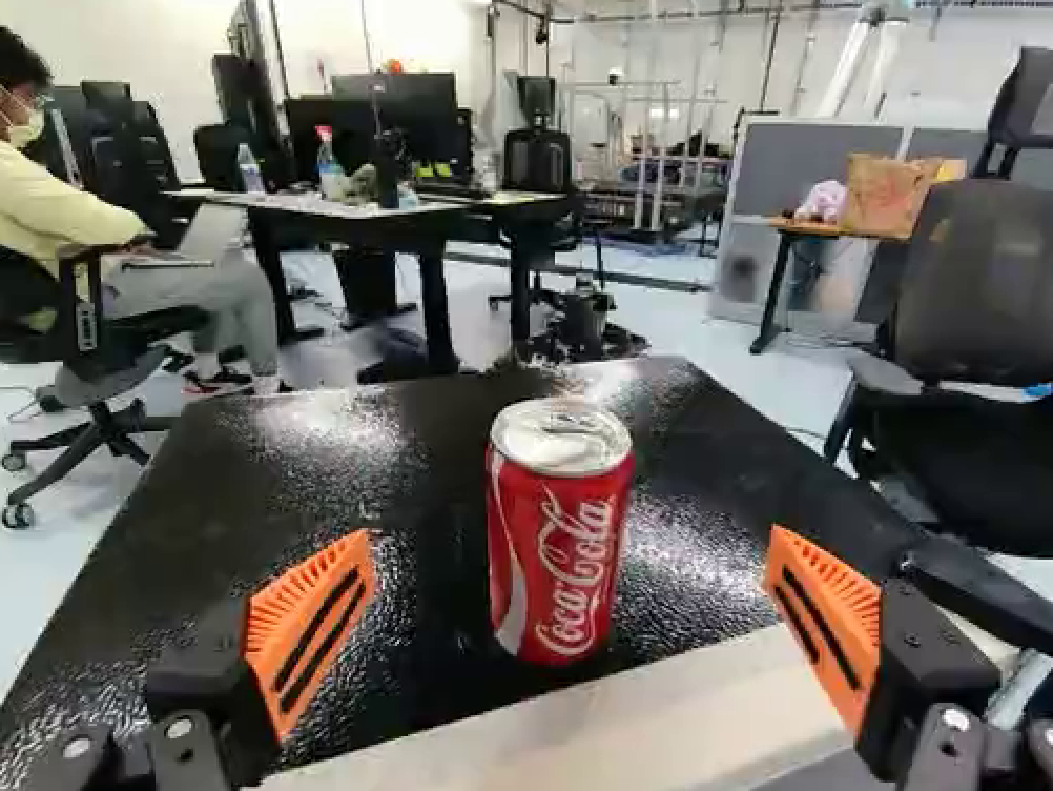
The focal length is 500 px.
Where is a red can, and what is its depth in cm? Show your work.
Pixel: (562, 508)
Opposite edges: (488, 531), (625, 531)
Apparent size = 625 - 488 = 137 px
Physical size ≈ 5.4 cm
Distance from the camera = focal length × physical size / apparent size = 500 × 5.4 / 137 = 19.7 cm
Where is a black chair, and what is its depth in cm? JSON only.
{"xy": [982, 295], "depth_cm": 116.0}
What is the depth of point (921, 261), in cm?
117.4
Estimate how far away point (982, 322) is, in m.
1.17
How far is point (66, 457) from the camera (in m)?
1.52
